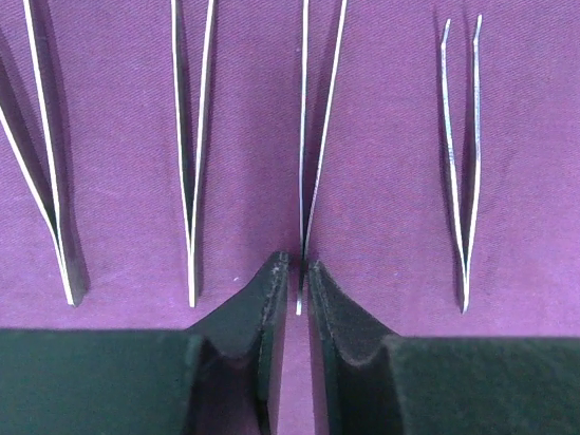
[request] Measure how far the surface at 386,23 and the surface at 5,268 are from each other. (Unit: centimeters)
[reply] 16 cm
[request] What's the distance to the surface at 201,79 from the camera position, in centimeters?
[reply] 13 cm
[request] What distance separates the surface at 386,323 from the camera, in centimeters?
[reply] 16 cm
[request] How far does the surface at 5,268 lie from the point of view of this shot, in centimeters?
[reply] 15 cm
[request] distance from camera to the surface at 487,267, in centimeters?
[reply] 15 cm
